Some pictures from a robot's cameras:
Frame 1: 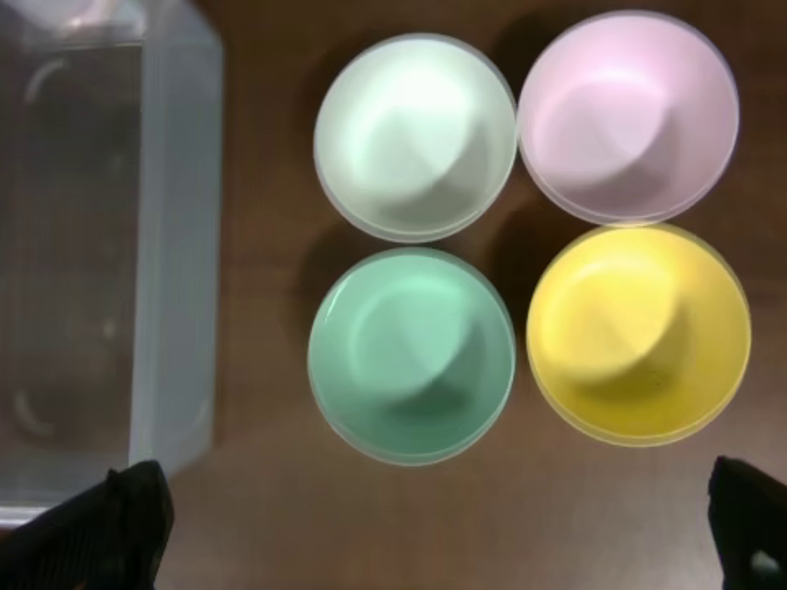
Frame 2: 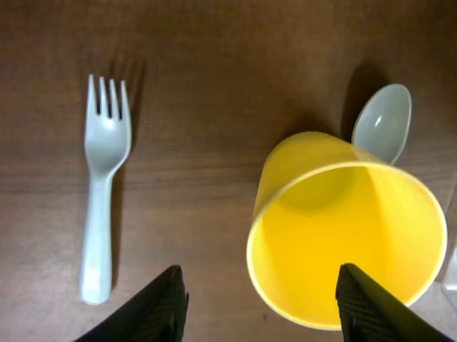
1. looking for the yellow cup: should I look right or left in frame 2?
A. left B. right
B
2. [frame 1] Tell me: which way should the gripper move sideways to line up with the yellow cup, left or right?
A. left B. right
B
